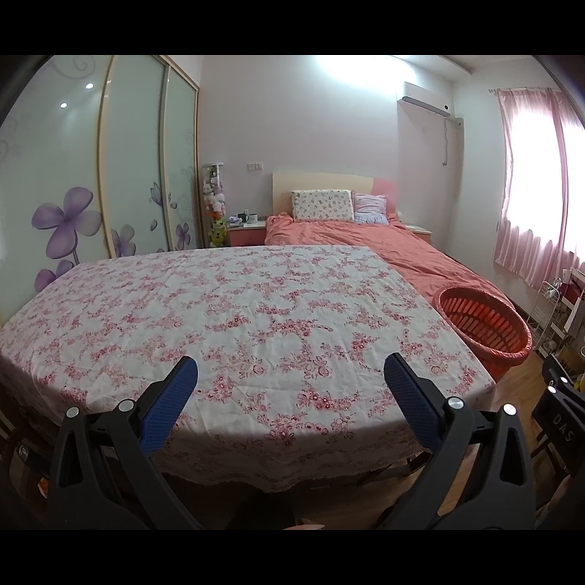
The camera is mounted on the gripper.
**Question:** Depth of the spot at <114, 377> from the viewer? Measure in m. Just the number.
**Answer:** 0.22

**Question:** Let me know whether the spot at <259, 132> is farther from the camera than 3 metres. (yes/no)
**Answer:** No.

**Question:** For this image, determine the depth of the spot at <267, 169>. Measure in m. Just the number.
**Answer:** 2.31

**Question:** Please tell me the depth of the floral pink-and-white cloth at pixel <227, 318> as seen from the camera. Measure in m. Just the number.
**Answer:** 0.35

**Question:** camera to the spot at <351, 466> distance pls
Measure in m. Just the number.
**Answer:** 0.22

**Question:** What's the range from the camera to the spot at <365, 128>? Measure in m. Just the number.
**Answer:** 2.10

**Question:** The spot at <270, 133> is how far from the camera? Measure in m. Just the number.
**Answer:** 2.10

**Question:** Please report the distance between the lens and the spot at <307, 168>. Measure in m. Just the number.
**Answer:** 2.33

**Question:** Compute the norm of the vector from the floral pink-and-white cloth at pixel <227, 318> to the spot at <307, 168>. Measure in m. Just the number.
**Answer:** 2.50

